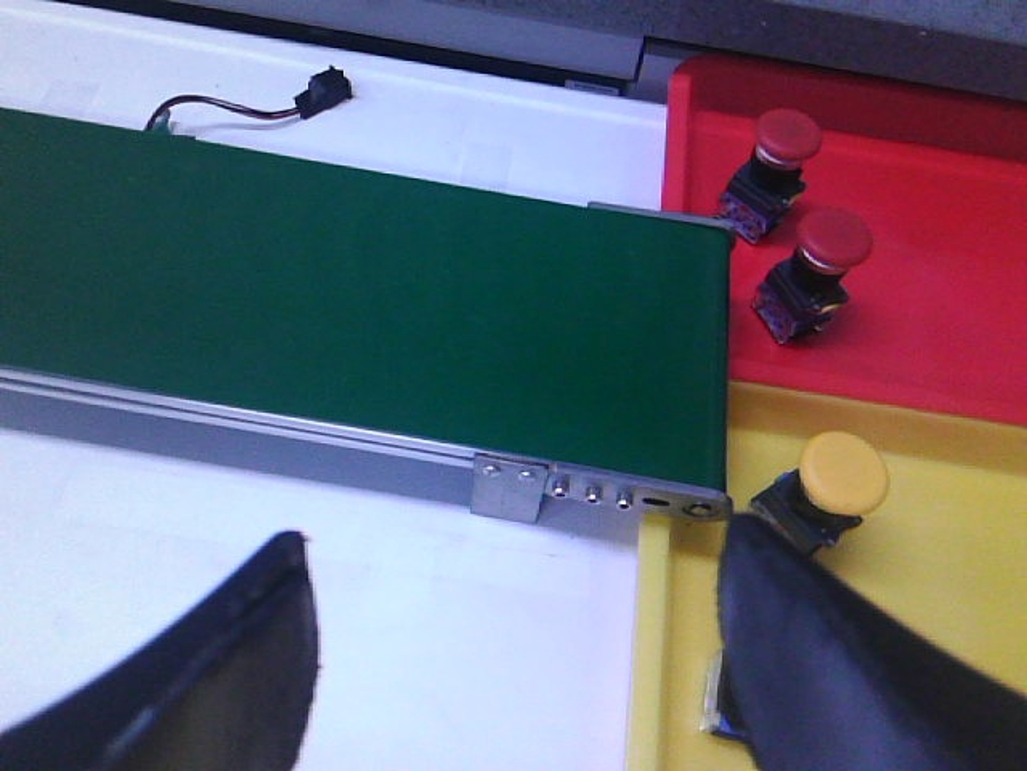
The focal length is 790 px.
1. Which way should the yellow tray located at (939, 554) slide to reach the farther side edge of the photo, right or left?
left
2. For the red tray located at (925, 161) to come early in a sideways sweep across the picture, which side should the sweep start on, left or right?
right
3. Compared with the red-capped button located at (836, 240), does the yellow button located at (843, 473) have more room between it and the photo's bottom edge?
no
